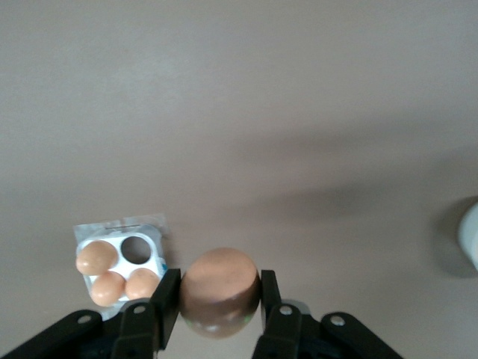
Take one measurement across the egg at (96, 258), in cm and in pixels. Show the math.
Physical size: about 3.9 cm
Edges: (87, 245), (105, 271)
Size in pixels = sqrt((105 - 87)^2 + (271 - 245)^2) = 32 px
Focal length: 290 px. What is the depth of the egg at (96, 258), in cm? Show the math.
Distance = focal length * physical size / size in pixels = 290 * 3.9 / 32 = 35.3 cm
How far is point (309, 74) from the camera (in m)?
0.33
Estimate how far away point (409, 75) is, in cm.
32.8
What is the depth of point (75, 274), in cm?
41.7
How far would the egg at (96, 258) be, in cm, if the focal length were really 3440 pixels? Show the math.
Distance = focal length * physical size / size in pixels = 3440 * 3.9 / 32 = 419.2 cm
